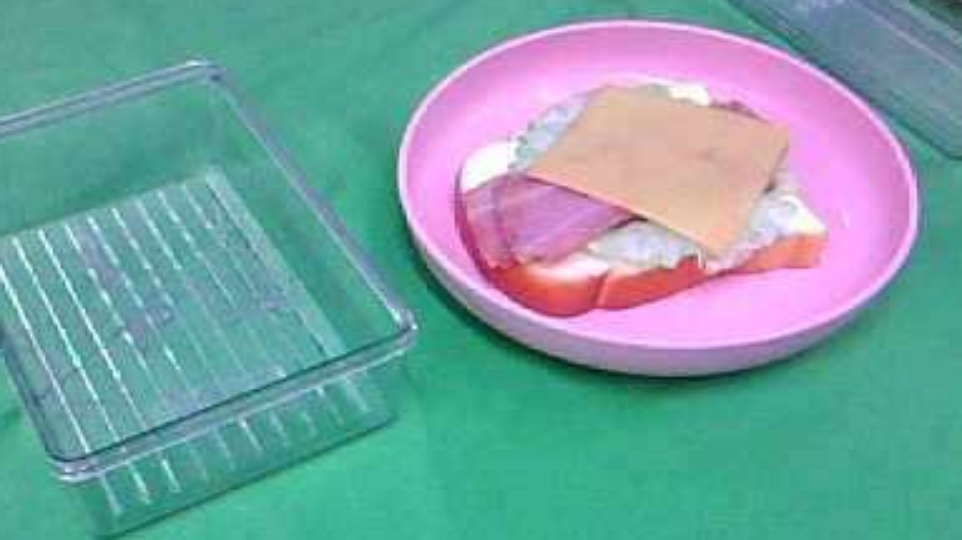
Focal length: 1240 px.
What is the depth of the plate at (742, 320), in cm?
49.8
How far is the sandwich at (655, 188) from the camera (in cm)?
51.2
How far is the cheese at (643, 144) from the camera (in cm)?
53.2
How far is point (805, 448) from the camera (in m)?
0.456
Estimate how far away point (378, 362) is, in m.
0.431
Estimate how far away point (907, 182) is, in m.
0.507
